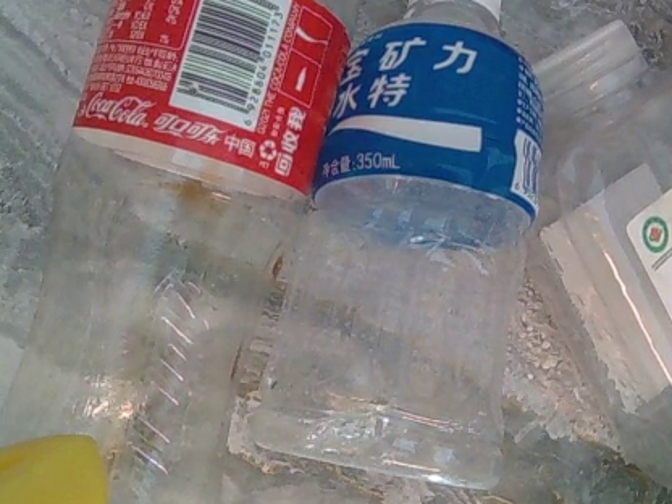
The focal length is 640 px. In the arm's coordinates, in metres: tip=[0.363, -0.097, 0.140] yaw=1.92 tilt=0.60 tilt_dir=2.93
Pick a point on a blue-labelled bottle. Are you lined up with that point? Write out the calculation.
Blue-labelled bottle: pixel (383, 377)
Spot straight below the gripper: (322, 392)
Offset right in the image ≈ 0.014 m
Offset up in the image ≈ 0.003 m
Image right, in the arm's axes = (cos(yaw), sin(yaw)) = (cos(1.92), sin(1.92)) = (-0.342, 0.940)
Image up, in the arm's axes = (-sin(yaw), cos(yaw)) = (-0.940, -0.342)
Move = offset right × image right + offset up × image up = 0.014 × (-0.342, 0.940) + 0.003 × (-0.940, -0.342) = (-0.008, 0.012) m
Goal = tip + move = (0.363, -0.097) + (-0.008, 0.012) = (0.355, -0.085) m
Length of the move = √((-0.008)² + 0.012²) = 0.014 m
Lined up (within 0.02 m)? 0.014 < 0.02, so yes
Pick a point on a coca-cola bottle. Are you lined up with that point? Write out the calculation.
Coca-cola bottle: pixel (189, 159)
Spot straight below the gripper: (322, 392)
Offset right in the image ≈ -0.031 m
Offset up in the image ≈ 0.054 m
Image right, in the arm's axes = (cos(yaw), sin(yaw)) = (cos(1.92), sin(1.92)) = (-0.342, 0.940)
Image up, in the arm's axes = (-sin(yaw), cos(yaw)) = (-0.940, -0.342)
Move = offset right × image right + offset up × image up = -0.031 × (-0.342, 0.940) + 0.054 × (-0.940, -0.342) = (-0.040, -0.048) m
Goal = tip + move = (0.363, -0.097) + (-0.040, -0.048) = (0.323, -0.145) m
Length of the move = √((-0.040)² + (-0.048)²) = 0.062 m
Lined up (within 0.02 m)? 0.062 ≥ 0.02, so no
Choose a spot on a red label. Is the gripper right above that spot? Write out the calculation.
Red label: pixel (218, 63)
Spot straight below the gripper: (322, 392)
Offset right in the image ≈ -0.024 m
Offset up in the image ≈ 0.076 m
Image right, in the arm's axes = (cos(yaw), sin(yaw)) = (cos(1.92), sin(1.92)) = (-0.342, 0.940)
Image up, in the arm's axes = (-sin(yaw), cos(yaw)) = (-0.940, -0.342)
Move = offset right × image right + offset up × image up = -0.024 × (-0.342, 0.940) + 0.076 × (-0.940, -0.342) = (-0.063, -0.049) m
Goal = tip + move = (0.363, -0.097) + (-0.063, -0.049) = (0.300, -0.146) m
Length of the move = √((-0.063)² + (-0.049)²) = 0.080 m
Lined up (within 0.02 m)? 0.080 ≥ 0.02, so no
